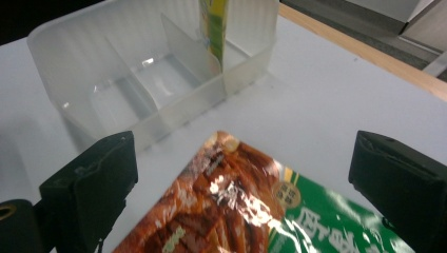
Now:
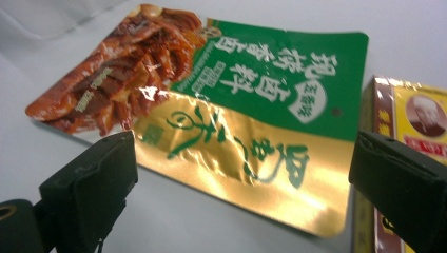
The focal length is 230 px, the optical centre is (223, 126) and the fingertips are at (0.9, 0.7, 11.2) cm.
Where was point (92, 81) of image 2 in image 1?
[164, 242]
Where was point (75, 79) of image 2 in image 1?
[147, 230]
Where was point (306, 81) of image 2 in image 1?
out of view
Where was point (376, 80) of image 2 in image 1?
out of view
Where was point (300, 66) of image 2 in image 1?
out of view
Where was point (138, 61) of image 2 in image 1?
[212, 227]
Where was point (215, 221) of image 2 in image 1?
out of view
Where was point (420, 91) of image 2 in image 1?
out of view
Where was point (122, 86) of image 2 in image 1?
out of view
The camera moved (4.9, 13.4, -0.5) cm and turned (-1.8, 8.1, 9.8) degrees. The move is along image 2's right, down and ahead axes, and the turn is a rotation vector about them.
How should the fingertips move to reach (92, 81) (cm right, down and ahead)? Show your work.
Match in image 1: (164, 242)
Lens distortion: small
Corrected for the turn = (164, 242) rotated by (1.8, -8.1, -9.8) degrees = (150, 249)
Disparity in y = 249 - 81 = 168 px
Pixels from centre = 249 - 126 = 123 px
Depth = (focal length · move down - pixels from centre · move ahead) / disparity = (230 · 13.4 - 123 · (-0.5)) / 168 = (3082 - (-61.5)) / 168 = 3143.5 / 168 = 18.7 cm
Right of the camera = (x - centre x) · depth / focal length = (92 - 223) · 18.7 / 230 = -10.7 cm
Down from the camera = (y - centre y) · depth / focal length = (81 - 126) · 18.7 / 230 = -3.7 cm
From the fingertips = (right, down, depth) - fingertips = (-10.7, -3.7, 18.7) - (0.9, 0.7, 11.2) = (-11.6, -4.4, 7.5) cm
Would the fingertips close on that exact spot? no
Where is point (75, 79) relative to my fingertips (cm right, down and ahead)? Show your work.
Match in image 1: (147, 230)
Lens distortion: small
Corrected for the turn = (147, 230) rotated by (1.8, -8.1, -9.8) degrees = (130, 241)
Disparity in y = 241 - 79 = 162 px
Pixels from centre = 241 - 126 = 115 px
Depth = (focal length · move down - pixels from centre · move ahead) / disparity = (230 · 13.4 - 115 · (-0.5)) / 162 = (3082 - (-57.5)) / 162 = 3139.5 / 162 = 19.4 cm
Right of the camera = (x - centre x) · depth / focal length = (75 - 223) · 19.4 / 230 = -12.5 cm
Down from the camera = (y - centre y) · depth / focal length = (79 - 126) · 19.4 / 230 = -4.0 cm
From the fingertips = (right, down, depth) - fingertips = (-12.5, -4.0, 19.4) - (0.9, 0.7, 11.2) = (-13.4, -4.7, 8.2) cm
Would the fingertips close on that exact spot? no
